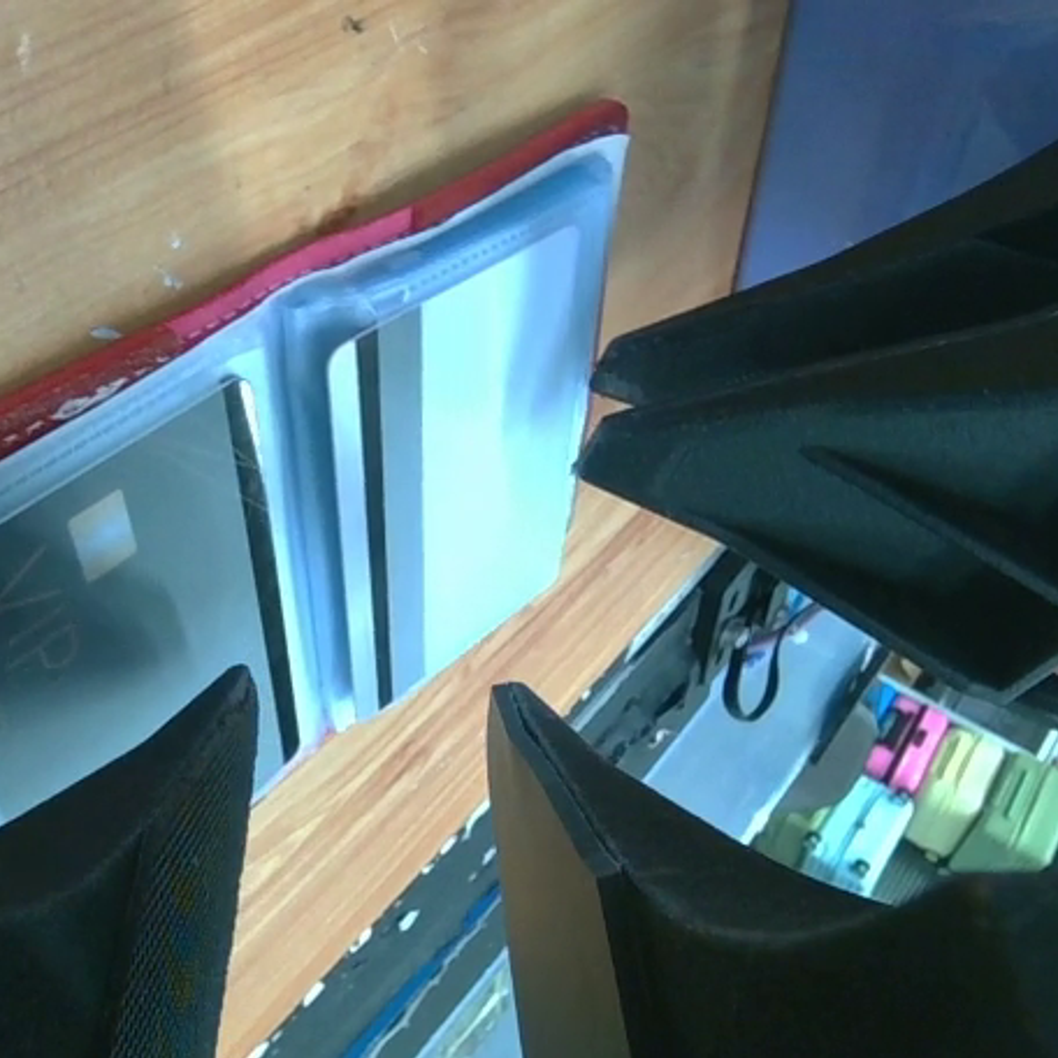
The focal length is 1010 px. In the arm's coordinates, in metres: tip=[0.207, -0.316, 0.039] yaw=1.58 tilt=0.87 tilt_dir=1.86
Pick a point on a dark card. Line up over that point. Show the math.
Dark card: at (75, 609)
Where the gripper would land: (264, 618)
Gap right in the image ≈ -0.032 m
Gap up in the image ≈ 0.022 m
Image right, in the arm's axes = (cos(yaw), sin(yaw)) = (cos(1.58), sin(1.58)) = (-0.009, 1.000)
Image up, in the arm's axes = (-sin(yaw), cos(yaw)) = (-1.000, -0.009)
Move = gap right × image right + gap up × image up = -0.032 × (-0.009, 1.000) + 0.022 × (-1.000, -0.009) = (-0.022, -0.032) m
Target = tip + move = (0.207, -0.316) + (-0.022, -0.032) = (0.185, -0.348) m
Length of the move = √((-0.022)² + (-0.032)²) = 0.039 m
Lined up already (within 0.02 m)? 0.039 ≥ 0.02, so no
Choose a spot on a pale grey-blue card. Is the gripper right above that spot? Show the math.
Pale grey-blue card: at (490, 428)
Where the gripper would land: (264, 618)
Gap right in the image ≈ 0.050 m
Gap up in the image ≈ 0.017 m
Image right, in the arm's axes = (cos(yaw), sin(yaw)) = (cos(1.58), sin(1.58)) = (-0.009, 1.000)
Image up, in the arm's axes = (-sin(yaw), cos(yaw)) = (-1.000, -0.009)
Move = gap right × image right + gap up × image up = 0.050 × (-0.009, 1.000) + 0.017 × (-1.000, -0.009) = (-0.017, 0.050) m
Target = tip + move = (0.207, -0.316) + (-0.017, 0.050) = (0.190, -0.266) m
Length of the move = √((-0.017)² + 0.050²) = 0.053 m
Lined up (within 0.02 m)? 0.053 ≥ 0.02, so no
